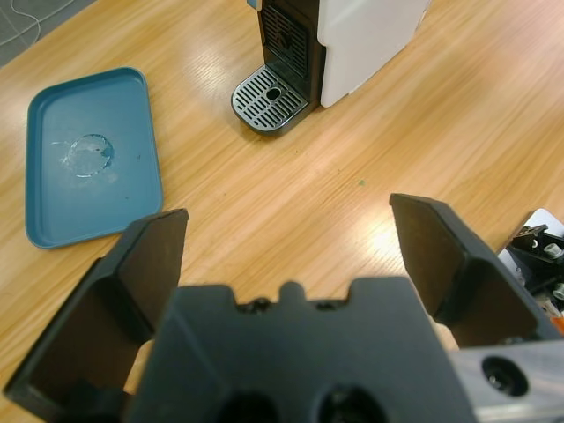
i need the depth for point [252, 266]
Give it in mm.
around 309 mm

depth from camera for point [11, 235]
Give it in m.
around 0.322 m

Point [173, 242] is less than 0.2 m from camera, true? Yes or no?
yes

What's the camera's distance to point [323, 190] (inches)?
around 12.9 in

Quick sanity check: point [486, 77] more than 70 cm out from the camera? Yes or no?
no

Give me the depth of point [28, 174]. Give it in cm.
around 33.2 cm

